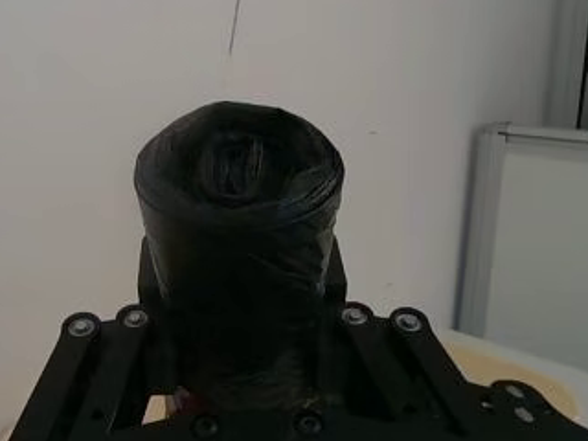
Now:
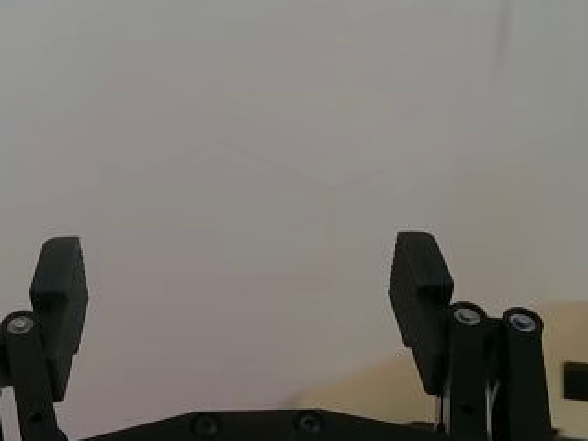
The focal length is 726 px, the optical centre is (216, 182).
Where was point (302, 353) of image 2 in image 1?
[3, 383]
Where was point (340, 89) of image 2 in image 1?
[52, 75]
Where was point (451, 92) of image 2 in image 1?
[180, 89]
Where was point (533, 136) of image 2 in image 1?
hidden
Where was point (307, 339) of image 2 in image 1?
[10, 366]
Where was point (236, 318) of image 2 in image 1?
out of view
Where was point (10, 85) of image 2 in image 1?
out of view
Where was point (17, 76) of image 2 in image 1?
out of view
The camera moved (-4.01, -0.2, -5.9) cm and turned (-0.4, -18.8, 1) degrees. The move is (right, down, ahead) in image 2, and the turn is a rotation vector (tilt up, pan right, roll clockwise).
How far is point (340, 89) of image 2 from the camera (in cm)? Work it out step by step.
In image 1: (52, 75)
Lens distortion: small
Without the rotation = (52, 75) rotated by (0.4, 18.8, -1) degrees = (291, 73)
Parallax in x = 291 − 340 = -49 px
Pixels from centre = 291 − 216 = 75 px
Depth = (focal length × move right − pixels from centre × move ahead) ÷ parallax = (726 × (-4.01) − 75 × (-5.9)) ÷ (-49) = (-2911.26 − (-442.5)) ÷ (-49) = -2468.76 ÷ (-49) = 50.4 cm
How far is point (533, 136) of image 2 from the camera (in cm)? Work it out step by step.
In image 1: hidden, so can't triangulate
Depth ≈ 61.6 cm
